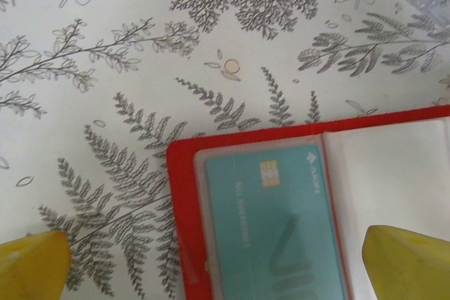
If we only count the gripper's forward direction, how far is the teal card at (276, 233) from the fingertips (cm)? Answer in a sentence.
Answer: The forward offset of the teal card at (276, 233) from the gripper's fingertips along the approach axis is 2.6 cm.
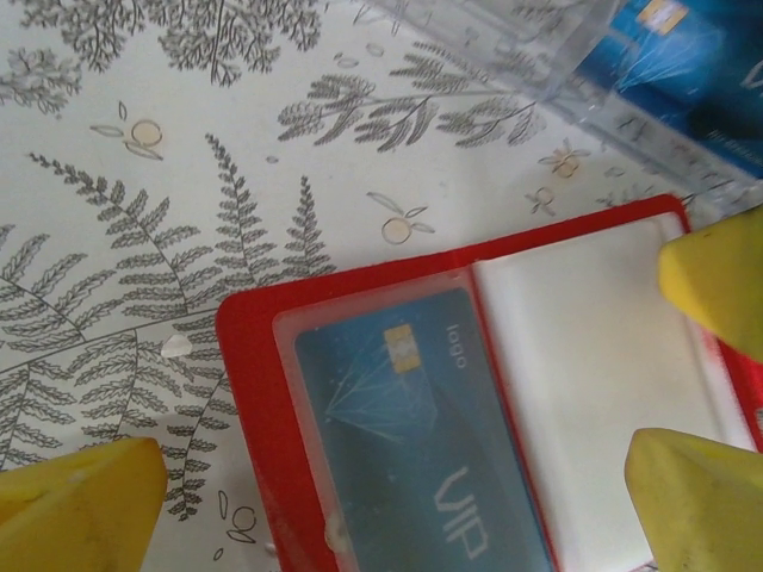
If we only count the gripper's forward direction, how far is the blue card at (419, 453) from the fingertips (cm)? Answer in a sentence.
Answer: The forward offset of the blue card at (419, 453) from the gripper's fingertips along the approach axis is 1.3 cm.
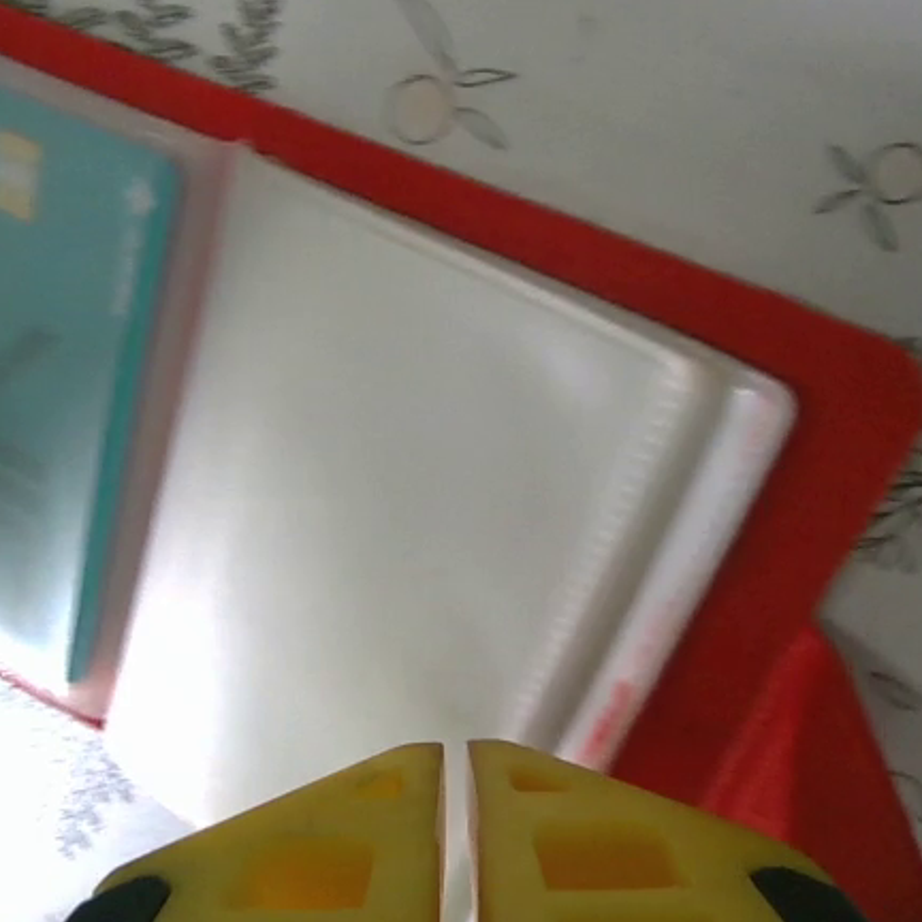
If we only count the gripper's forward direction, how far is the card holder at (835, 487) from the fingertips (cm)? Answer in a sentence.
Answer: The forward offset of the card holder at (835, 487) from the gripper's fingertips along the approach axis is 0.6 cm.
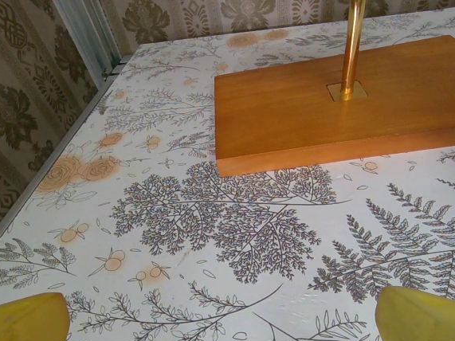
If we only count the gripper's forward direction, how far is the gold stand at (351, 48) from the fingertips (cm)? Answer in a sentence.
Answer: The forward offset of the gold stand at (351, 48) from the gripper's fingertips along the approach axis is 17.3 cm.
